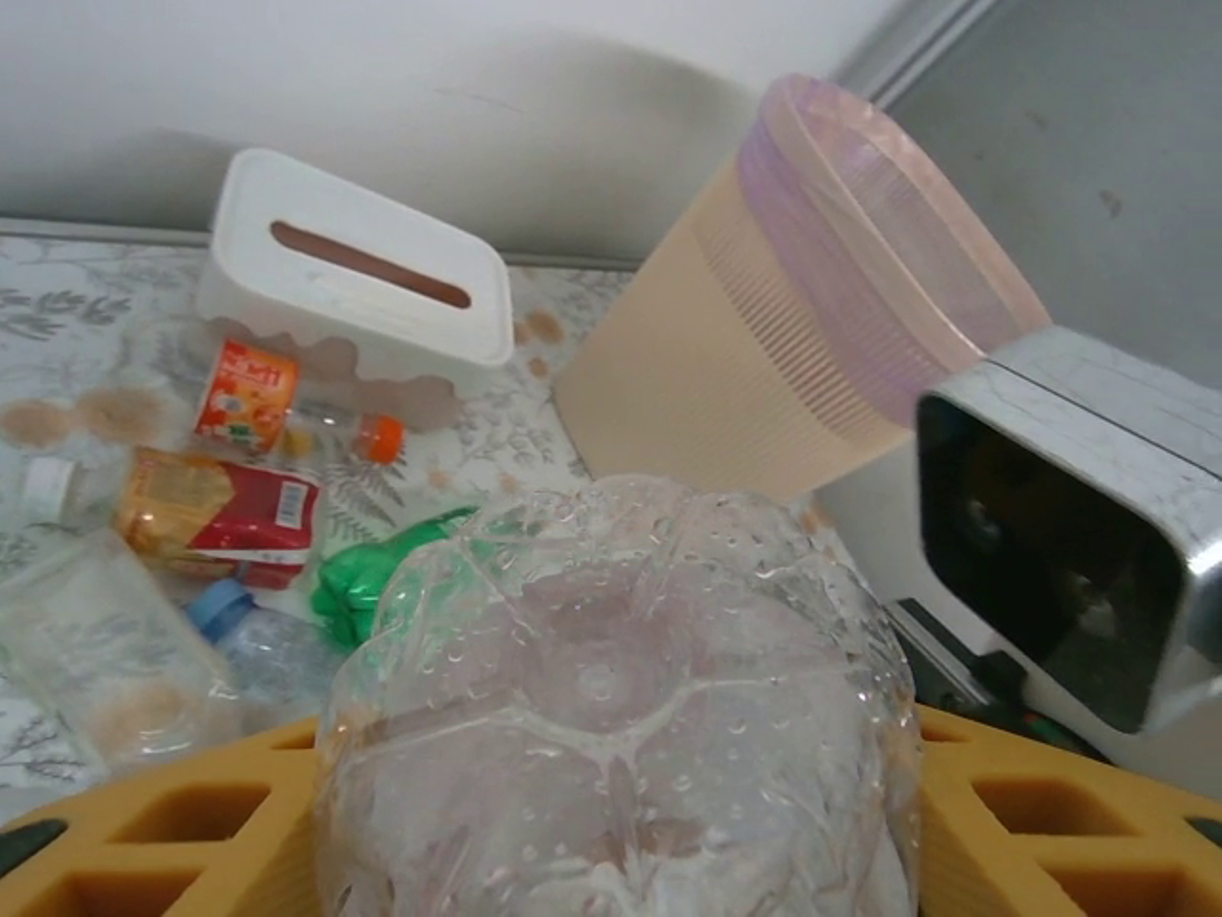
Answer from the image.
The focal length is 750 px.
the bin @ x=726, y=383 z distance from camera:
50.9 cm
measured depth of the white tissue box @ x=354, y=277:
46.2 cm
